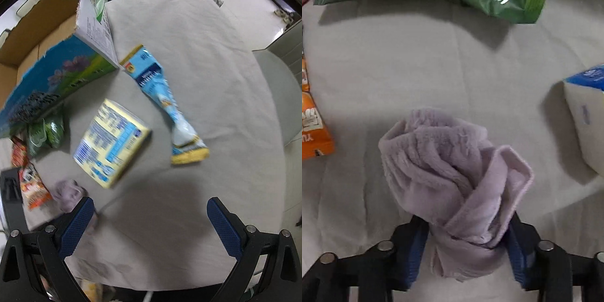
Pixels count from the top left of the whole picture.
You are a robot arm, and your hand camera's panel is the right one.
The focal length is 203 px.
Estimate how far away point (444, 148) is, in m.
0.094
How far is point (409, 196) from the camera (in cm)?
9.1
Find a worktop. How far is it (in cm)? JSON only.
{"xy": [403, 69], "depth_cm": 10.6}
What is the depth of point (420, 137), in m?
0.092
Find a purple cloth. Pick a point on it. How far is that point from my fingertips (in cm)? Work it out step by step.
Where the fingertips would meet: at (463, 207), depth ~ 13.1 cm
Purple cloth: at (459, 191), depth ~ 9.2 cm
Forward = object depth - fingertip depth = 9.2 - 13.1 = -3.9 cm
Right of the fingertips ~ -0.2 cm
Down from the fingertips ~ -1.8 cm
Total distance = sqrt(forward**2 + right**2 + down**2) = sqrt((-3.9)**2 + (-0.2)**2 + (-1.8)**2) = 4.3 cm
